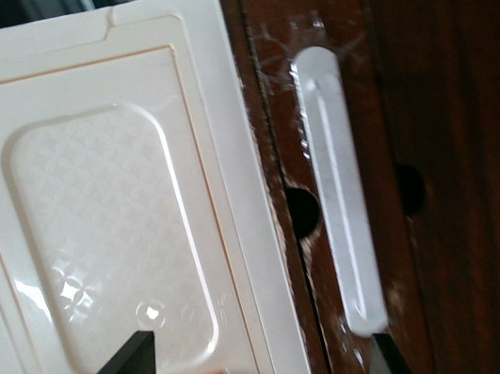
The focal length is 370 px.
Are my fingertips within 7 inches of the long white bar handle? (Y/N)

Y

